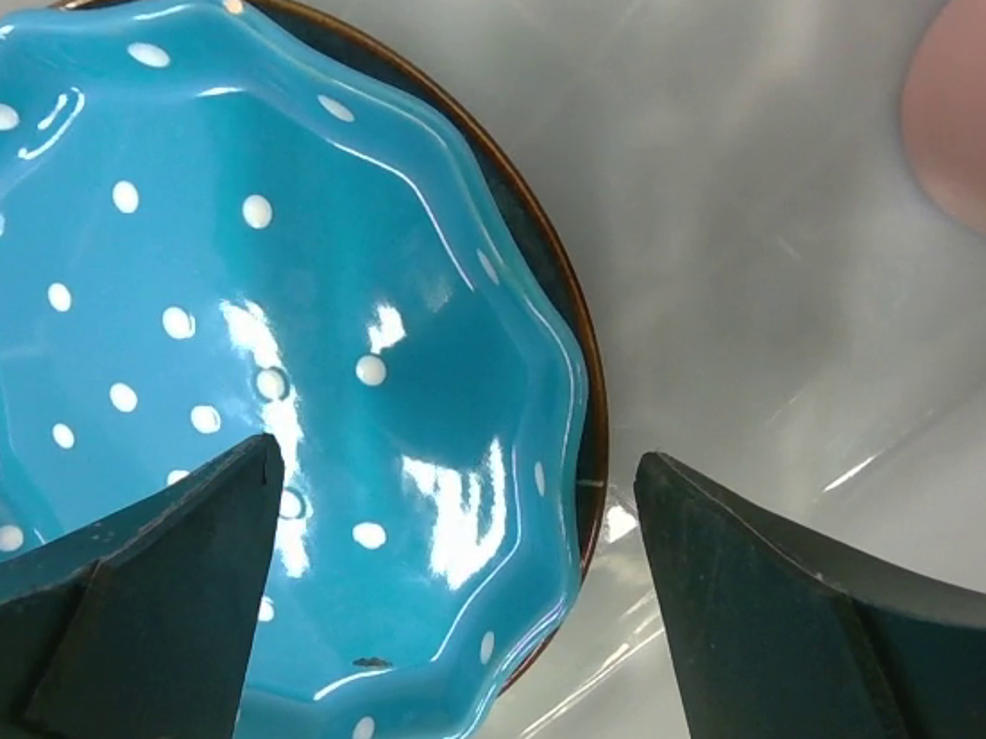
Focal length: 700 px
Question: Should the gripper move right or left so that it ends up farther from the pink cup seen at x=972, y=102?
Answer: left

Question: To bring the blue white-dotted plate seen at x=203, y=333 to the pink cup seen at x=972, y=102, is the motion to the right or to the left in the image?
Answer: right

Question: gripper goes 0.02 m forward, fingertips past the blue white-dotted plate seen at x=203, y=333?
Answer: no

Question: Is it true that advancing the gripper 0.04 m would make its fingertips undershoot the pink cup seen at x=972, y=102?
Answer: yes

